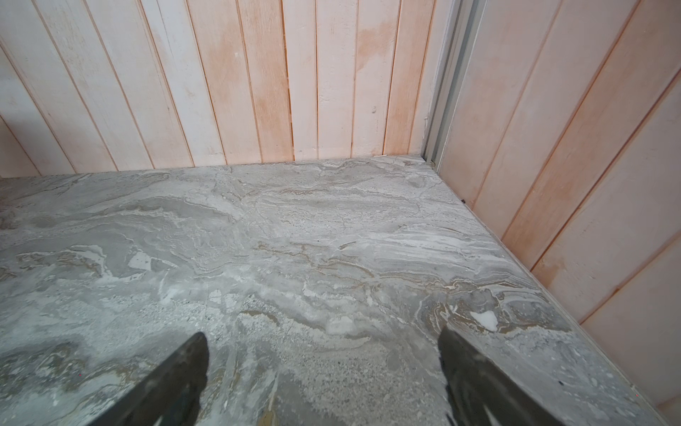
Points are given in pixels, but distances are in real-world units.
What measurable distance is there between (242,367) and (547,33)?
1.434 ft

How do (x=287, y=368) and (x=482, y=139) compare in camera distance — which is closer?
(x=287, y=368)

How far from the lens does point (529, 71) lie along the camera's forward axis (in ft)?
0.949

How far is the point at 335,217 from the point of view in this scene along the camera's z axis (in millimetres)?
326

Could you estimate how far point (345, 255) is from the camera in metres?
0.272

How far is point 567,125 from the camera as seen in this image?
0.836 feet

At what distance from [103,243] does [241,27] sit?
1.123 feet

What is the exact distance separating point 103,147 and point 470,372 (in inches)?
24.47

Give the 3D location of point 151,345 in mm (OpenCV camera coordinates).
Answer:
(-148, 107, 202)

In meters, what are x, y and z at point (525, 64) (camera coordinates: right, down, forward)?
(0.246, -0.167, 0.293)

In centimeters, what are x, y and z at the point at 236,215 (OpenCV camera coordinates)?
(-12.6, 0.7, 33.4)

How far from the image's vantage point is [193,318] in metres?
0.219

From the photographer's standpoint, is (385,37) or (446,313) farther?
(385,37)

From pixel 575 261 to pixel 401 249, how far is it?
0.186 metres

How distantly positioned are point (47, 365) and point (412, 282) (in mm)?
321

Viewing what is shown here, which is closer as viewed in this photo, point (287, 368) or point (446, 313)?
point (287, 368)

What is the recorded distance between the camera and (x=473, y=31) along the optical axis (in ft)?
1.168

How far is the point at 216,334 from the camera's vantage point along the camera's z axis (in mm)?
207

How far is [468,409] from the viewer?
0.075 metres

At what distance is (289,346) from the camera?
0.198 m

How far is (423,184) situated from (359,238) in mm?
168

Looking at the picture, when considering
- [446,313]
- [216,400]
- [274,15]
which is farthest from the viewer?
[274,15]

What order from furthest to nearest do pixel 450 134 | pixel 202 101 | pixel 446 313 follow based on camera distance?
pixel 450 134 → pixel 202 101 → pixel 446 313
